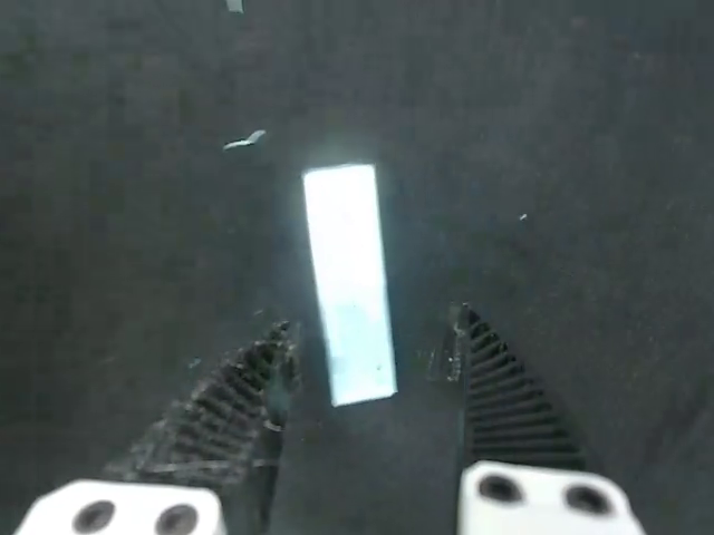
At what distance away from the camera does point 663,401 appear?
164 mm

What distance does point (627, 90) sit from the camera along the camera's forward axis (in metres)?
0.15

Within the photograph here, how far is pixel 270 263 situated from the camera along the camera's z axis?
0.468 feet

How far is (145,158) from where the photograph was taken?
13.4cm

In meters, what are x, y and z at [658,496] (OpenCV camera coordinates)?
(0.104, 0.080, 0.170)

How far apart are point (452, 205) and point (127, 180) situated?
8.9 centimetres

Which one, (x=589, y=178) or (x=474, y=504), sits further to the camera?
(x=589, y=178)

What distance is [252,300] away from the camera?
144 millimetres

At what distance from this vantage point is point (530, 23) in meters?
0.14

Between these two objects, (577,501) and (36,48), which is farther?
(36,48)

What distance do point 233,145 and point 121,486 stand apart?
88mm

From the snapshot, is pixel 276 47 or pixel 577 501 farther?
pixel 276 47

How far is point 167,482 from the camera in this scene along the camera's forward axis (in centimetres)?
8.1

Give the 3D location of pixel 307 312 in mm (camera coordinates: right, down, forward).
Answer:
(-13, 15, 146)

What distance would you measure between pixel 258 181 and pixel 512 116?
74 mm

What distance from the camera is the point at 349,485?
156mm

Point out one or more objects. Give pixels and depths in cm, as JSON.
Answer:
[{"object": "eraser", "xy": [349, 279], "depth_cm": 14.6}]

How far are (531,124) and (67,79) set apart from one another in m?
0.12
